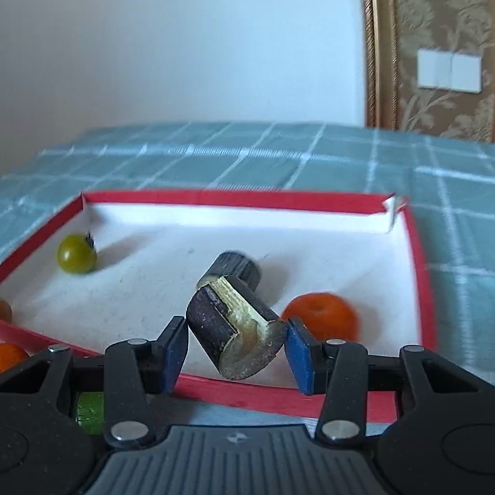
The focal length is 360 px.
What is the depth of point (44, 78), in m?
0.873
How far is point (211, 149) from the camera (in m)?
0.532
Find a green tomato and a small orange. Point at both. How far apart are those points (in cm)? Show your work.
Green tomato: at (76, 253), depth: about 27.4 cm
Small orange: at (321, 315), depth: about 18.3 cm
Difference in the image plane: about 17.7 cm
Depth difference = 27.4 - 18.3 = 9.1 cm
Total distance = sqrt(difference in the image plane^2 + depth difference^2) = sqrt(17.7^2 + 9.1^2) = 19.9 cm
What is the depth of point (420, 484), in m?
0.040
